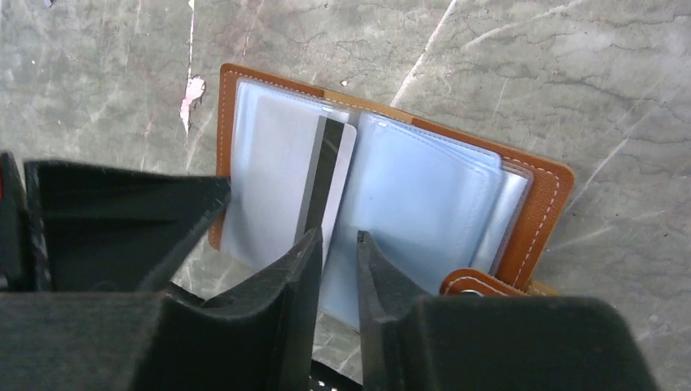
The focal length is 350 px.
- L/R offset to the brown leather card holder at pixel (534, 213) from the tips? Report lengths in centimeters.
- It's 7.2 cm right.
